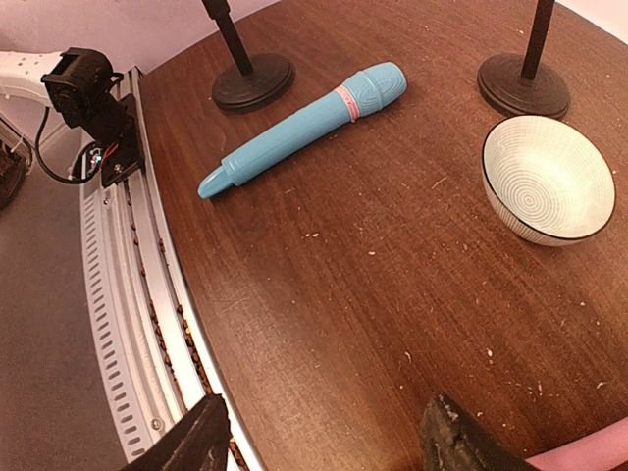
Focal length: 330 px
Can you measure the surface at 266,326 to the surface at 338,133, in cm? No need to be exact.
My estimate is 20 centimeters.
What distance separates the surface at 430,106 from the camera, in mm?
Looks like 319 millimeters.
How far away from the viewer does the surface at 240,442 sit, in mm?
Close to 216 millimeters.
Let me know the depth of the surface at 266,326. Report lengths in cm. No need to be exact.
26 centimeters from the camera.
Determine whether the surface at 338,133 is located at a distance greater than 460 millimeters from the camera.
nope
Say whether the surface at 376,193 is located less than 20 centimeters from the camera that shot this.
nope
